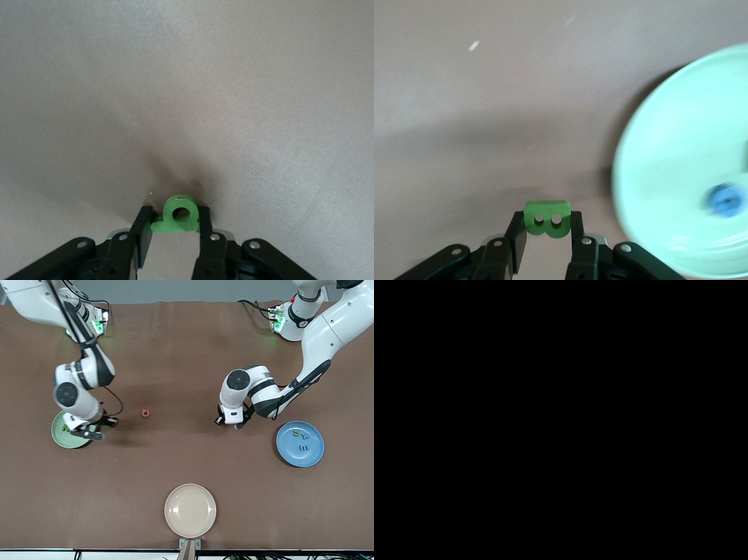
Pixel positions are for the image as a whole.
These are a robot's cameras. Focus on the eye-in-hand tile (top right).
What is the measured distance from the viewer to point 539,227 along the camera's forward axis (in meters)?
0.146

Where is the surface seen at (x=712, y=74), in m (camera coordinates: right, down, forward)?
(0.124, -0.055, 0.185)

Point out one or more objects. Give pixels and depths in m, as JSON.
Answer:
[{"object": "pale green plate", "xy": [678, 146], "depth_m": 0.201}, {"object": "blue letter", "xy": [724, 201], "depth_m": 0.206}]

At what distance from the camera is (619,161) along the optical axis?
0.583 ft

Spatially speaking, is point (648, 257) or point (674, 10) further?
point (674, 10)

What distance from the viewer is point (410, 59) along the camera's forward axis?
7.43 inches

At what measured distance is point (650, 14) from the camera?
0.599ft

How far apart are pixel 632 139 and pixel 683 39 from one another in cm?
9.4

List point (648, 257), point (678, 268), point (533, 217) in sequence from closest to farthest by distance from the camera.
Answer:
1. point (648, 257)
2. point (533, 217)
3. point (678, 268)

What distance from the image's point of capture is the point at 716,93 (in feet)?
0.628

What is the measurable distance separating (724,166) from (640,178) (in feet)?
0.262

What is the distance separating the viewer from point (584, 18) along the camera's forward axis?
183 millimetres

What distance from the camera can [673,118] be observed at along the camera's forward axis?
0.195m

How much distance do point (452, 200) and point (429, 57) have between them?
13.1cm

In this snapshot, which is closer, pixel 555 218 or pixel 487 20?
pixel 555 218

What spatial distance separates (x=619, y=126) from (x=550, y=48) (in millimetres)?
89

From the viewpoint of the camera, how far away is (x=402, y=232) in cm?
22.2

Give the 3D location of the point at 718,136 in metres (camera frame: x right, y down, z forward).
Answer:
(0.139, -0.004, 0.200)
